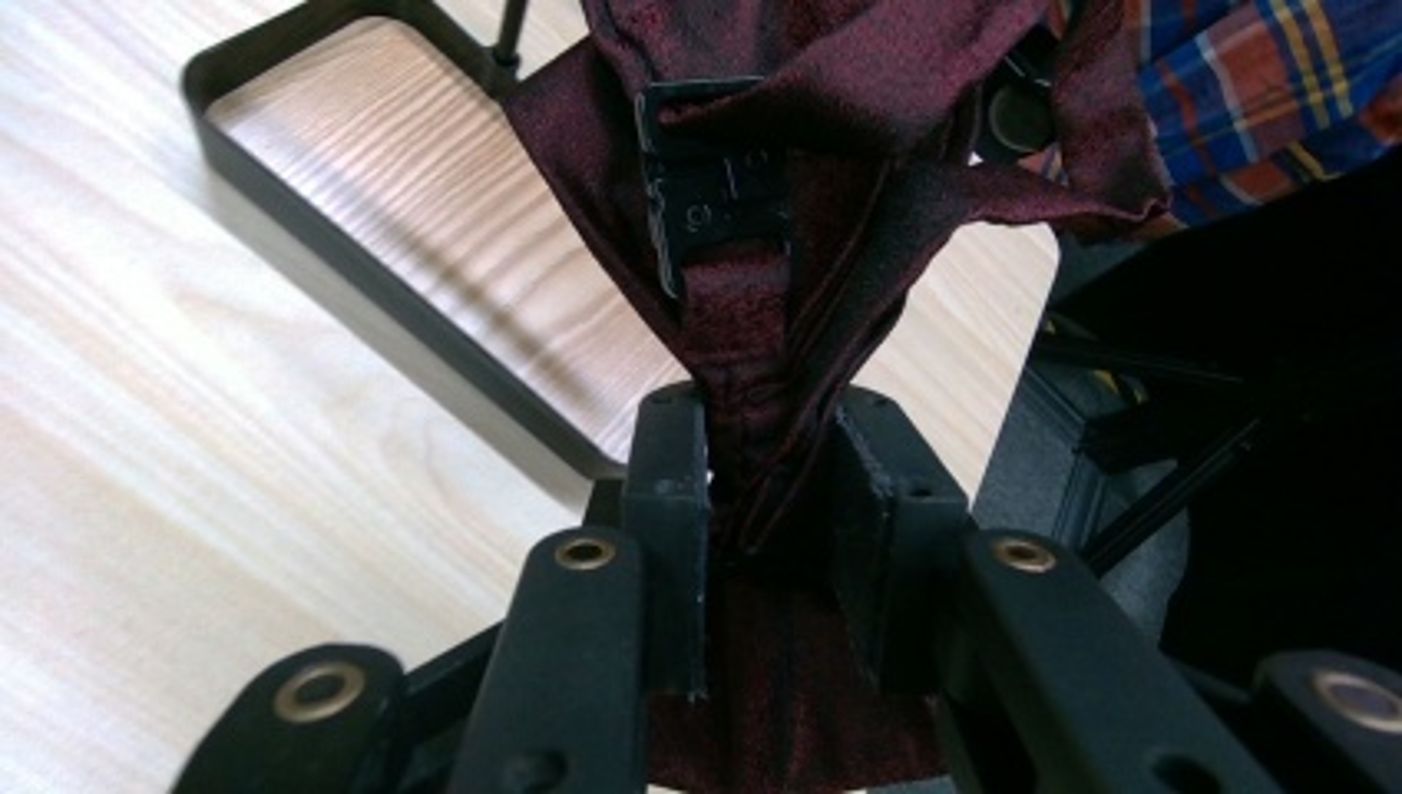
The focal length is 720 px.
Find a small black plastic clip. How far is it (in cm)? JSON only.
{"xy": [719, 186], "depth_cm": 9.2}
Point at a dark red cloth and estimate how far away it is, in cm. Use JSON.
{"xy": [874, 67], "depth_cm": 8.4}
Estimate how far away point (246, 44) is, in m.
0.241
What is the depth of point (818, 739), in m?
0.091
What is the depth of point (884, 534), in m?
0.076
